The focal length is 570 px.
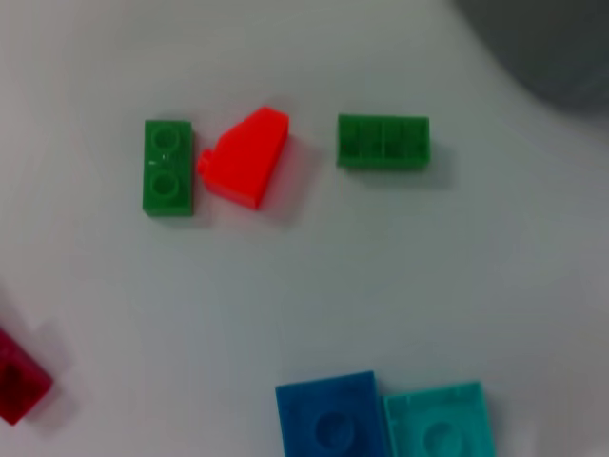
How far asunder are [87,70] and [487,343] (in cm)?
17.4

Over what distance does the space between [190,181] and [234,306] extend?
46 mm

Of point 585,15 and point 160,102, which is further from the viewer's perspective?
point 160,102

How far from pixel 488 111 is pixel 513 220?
43 millimetres

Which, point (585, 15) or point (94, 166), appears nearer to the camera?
point (585, 15)

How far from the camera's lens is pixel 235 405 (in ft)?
0.636

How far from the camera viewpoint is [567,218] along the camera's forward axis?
214mm

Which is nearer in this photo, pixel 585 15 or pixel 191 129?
pixel 585 15

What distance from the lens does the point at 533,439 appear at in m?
0.198

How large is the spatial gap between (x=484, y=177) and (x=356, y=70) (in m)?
0.063

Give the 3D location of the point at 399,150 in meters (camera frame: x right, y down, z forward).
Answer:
(0.031, -0.028, 0.203)

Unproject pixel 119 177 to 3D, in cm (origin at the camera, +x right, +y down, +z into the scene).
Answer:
(-6.8, -1.9, 20.6)

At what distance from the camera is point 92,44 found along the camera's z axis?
0.706 feet

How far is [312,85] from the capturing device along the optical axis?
218 mm

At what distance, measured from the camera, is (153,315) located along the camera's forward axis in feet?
0.648

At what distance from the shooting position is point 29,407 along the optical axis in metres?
0.181

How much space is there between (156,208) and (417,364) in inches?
4.10

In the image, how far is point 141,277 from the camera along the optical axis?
0.656ft

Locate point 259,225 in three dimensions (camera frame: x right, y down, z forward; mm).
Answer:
(-18, -2, 206)

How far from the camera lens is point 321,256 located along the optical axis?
0.674 feet

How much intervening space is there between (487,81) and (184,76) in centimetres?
11.5
